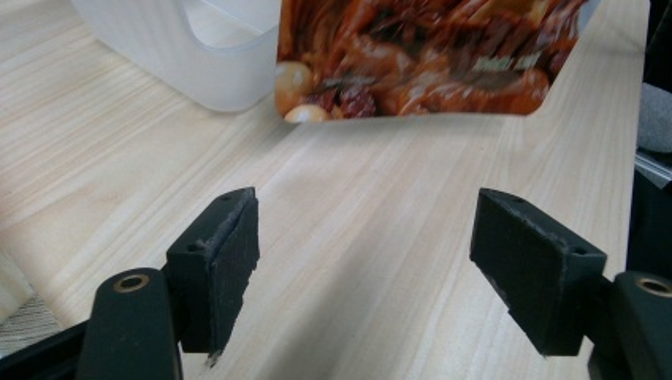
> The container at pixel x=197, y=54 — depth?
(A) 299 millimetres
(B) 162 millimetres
B
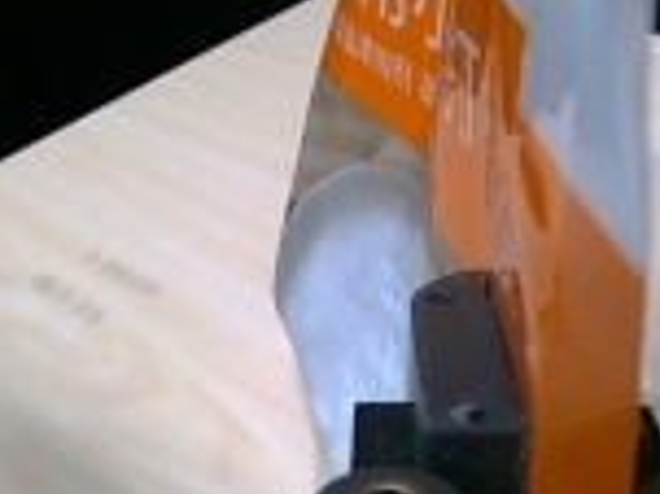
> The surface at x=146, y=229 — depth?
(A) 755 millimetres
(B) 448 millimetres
B
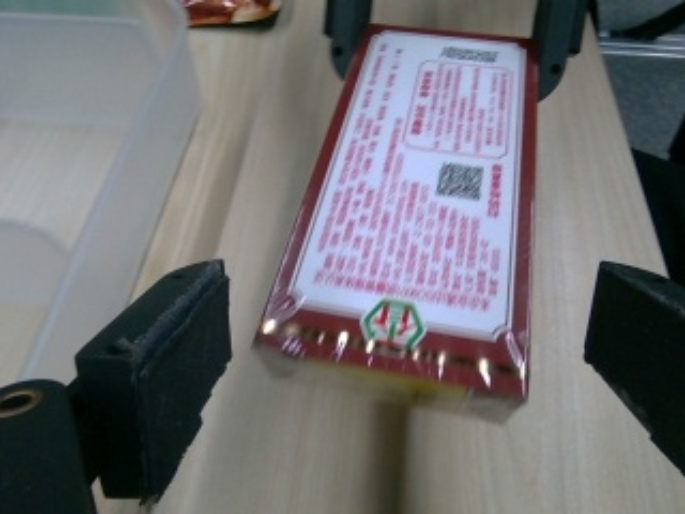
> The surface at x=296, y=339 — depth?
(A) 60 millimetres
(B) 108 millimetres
B
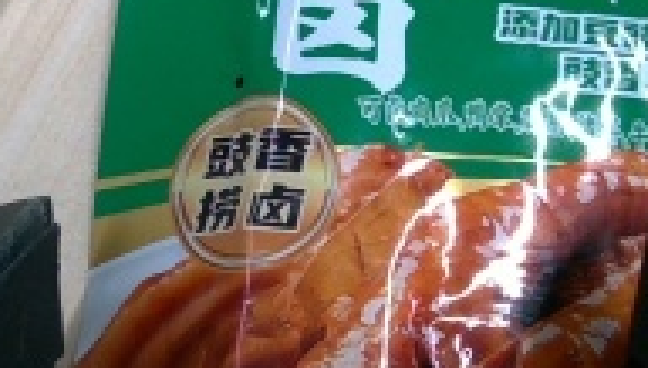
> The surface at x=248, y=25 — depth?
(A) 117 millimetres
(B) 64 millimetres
A
